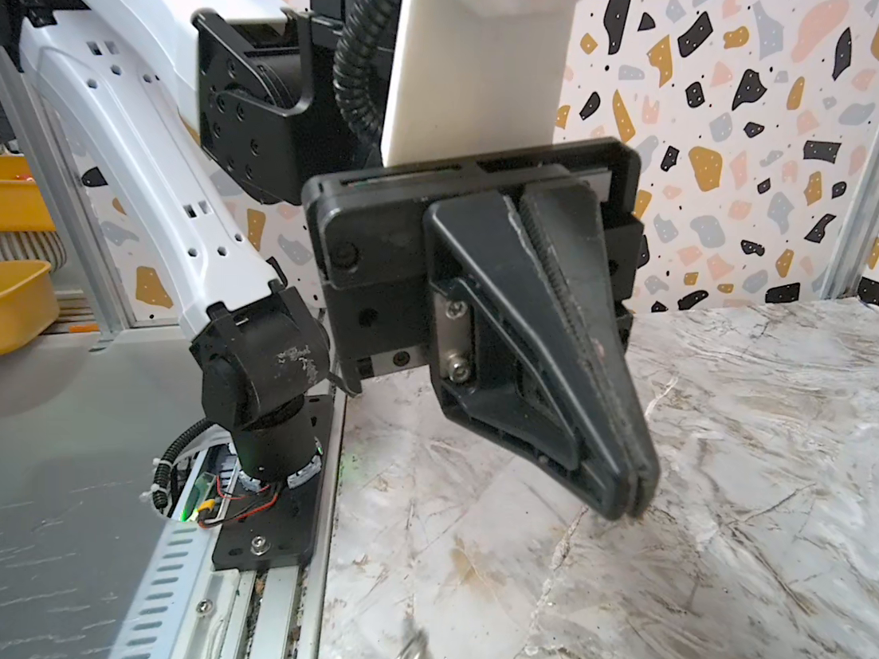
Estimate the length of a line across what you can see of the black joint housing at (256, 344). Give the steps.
Physical span ≈ 7.8 cm
Endpoints: (246, 305), (277, 417)
Span in the image = √((277 - 246)² + (417 - 305)²) = 116 px
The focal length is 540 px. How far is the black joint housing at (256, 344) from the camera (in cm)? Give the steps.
Depth = focal length · physical span / span in the image = 540 · 7.8 / 116 = 36.3 cm
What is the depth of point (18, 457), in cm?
48.4
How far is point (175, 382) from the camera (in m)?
0.583
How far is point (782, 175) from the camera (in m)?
0.730
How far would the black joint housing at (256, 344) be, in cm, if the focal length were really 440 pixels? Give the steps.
Depth = focal length · physical span / span in the image = 440 · 7.8 / 116 = 29.6 cm
